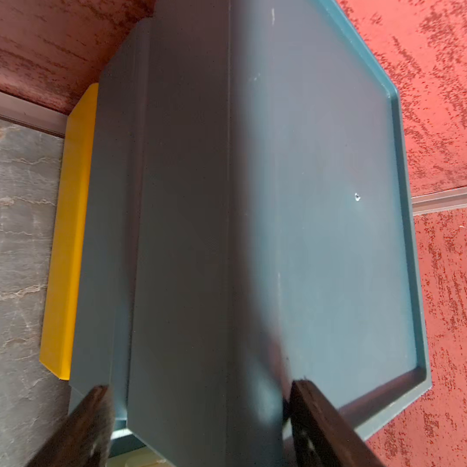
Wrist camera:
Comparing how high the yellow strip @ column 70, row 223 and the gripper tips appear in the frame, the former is higher.
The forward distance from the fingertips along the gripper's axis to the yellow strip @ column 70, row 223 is 5.3 inches.
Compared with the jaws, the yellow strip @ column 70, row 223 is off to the left.
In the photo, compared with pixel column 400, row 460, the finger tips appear higher.
